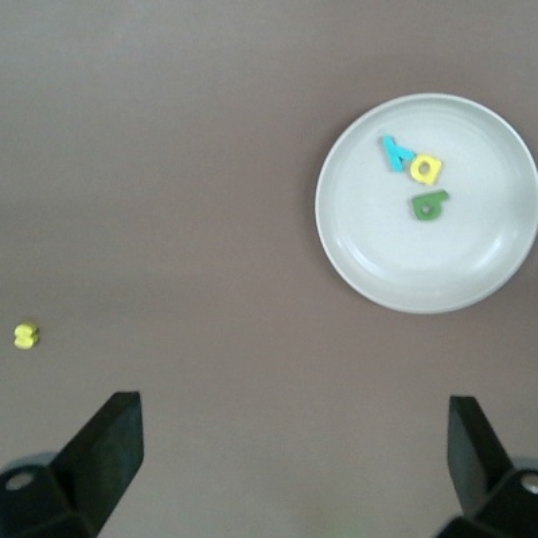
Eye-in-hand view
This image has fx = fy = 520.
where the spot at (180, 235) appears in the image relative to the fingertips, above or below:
above
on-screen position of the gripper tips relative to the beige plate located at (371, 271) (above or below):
below
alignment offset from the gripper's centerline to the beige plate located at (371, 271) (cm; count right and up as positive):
(4.9, -2.9)
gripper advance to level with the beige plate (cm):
32.7
